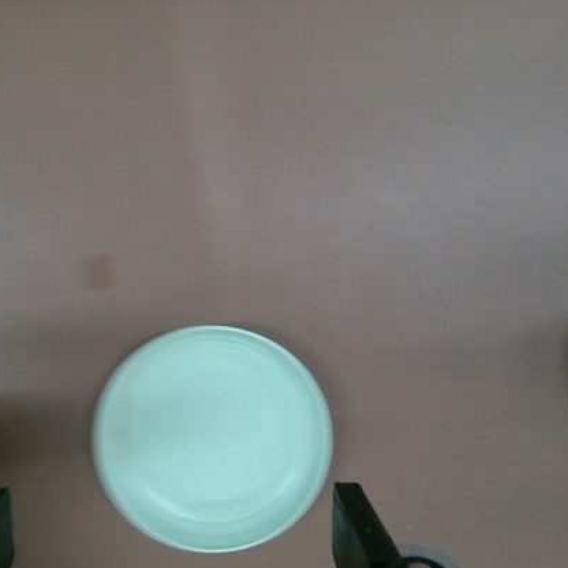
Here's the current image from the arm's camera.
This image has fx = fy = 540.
<question>Approach-axis distance from fingertips to the mint-green plate @ (x=213, y=430), please. (Unit: centimeters)</question>
<answer>30.6 centimeters</answer>
<question>Relative to where the hand is now, is the mint-green plate @ (x=213, y=430) left or right?</question>
<answer>right</answer>
